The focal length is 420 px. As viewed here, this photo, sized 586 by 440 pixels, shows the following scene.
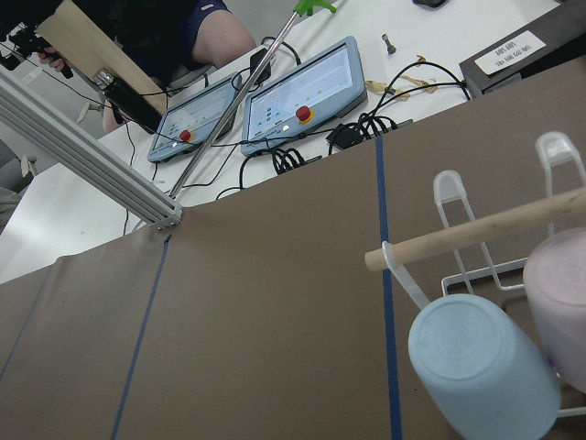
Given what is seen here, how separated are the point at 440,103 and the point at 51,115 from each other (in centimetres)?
59.2

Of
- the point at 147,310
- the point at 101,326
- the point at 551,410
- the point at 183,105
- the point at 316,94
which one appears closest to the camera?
the point at 551,410

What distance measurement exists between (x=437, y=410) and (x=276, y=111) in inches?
28.19

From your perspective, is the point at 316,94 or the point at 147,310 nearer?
the point at 147,310

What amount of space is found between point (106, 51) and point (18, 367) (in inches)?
34.93

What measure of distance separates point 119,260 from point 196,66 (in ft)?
3.214

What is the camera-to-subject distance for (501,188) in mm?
446

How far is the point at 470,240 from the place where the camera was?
0.798 ft

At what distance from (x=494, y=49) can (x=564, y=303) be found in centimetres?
51.8

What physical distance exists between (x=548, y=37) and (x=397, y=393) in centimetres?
50.9

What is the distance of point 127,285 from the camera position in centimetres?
74.2

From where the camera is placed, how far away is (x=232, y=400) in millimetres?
488

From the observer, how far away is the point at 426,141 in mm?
539

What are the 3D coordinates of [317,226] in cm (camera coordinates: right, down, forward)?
(3.1, 1.1, 56.5)

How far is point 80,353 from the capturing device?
2.327ft

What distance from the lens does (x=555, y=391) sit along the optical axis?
0.240 m

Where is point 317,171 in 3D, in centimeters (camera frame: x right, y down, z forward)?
(3.4, -6.9, 62.6)

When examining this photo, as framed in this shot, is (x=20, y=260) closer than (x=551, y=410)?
No

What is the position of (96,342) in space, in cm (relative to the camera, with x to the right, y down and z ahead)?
(-32.7, 20.5, 70.0)

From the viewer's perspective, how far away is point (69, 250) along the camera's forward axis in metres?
1.205

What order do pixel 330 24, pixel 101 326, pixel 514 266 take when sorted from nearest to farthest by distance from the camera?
pixel 514 266
pixel 101 326
pixel 330 24

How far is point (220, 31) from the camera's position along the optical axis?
1.376 meters

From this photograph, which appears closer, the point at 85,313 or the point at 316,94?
the point at 85,313
